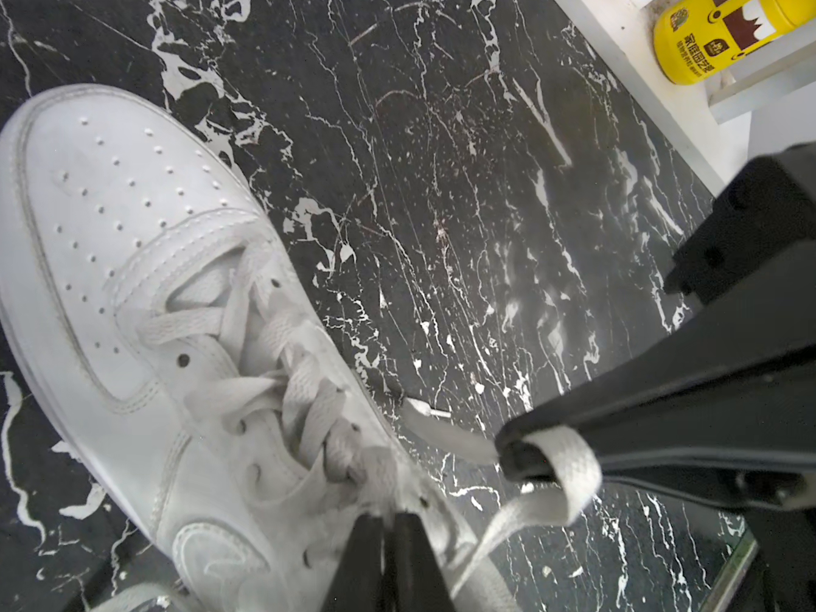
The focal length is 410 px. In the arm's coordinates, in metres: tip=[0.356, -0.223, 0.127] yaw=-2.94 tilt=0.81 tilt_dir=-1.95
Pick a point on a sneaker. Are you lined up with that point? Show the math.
Sneaker: pixel (191, 380)
Where the gripper would land if it went straight down: (392, 535)
Offset right in the picture ≈ -0.041 m
Offset up in the picture ≈ 0.034 m
Picture right, in the arm's axes = (cos(yaw), sin(yaw)) = (cos(-2.94), sin(-2.94)) = (-0.980, -0.200)
Picture up, in the arm's axes = (-sin(yaw), cos(yaw)) = (0.200, -0.980)
Move = offset right × picture right + offset up × picture up = -0.041 × (-0.980, -0.200) + 0.034 × (0.200, -0.980) = (0.047, -0.025) m
New position = tip + move = (0.356, -0.223) + (0.047, -0.025) = (0.403, -0.248) m
Distance to move = √(0.047² + (-0.025)²) = 0.053 m
Lined up (within 0.02 m)? 0.053 ≥ 0.02, so no
